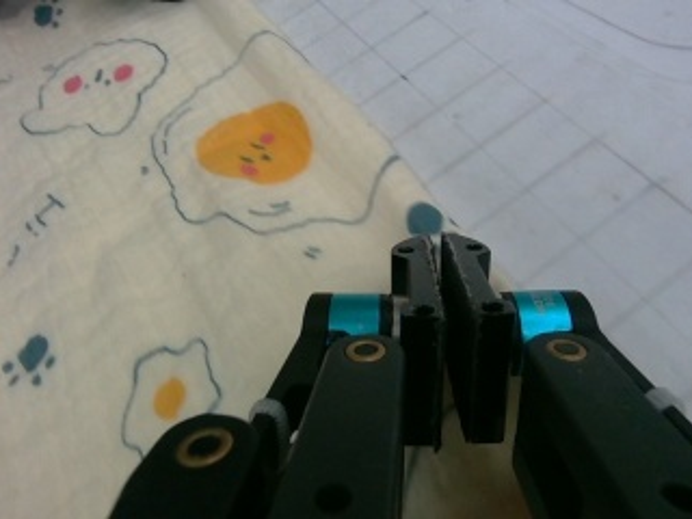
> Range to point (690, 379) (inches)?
3.5 in or so.
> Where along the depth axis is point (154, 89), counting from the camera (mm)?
184 mm or so.
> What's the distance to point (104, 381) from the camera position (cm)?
About 13.2 cm.
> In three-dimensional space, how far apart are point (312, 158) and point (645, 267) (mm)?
My estimate is 95 mm.
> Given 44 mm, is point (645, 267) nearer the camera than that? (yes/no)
no
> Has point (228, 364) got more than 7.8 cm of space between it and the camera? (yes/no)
yes
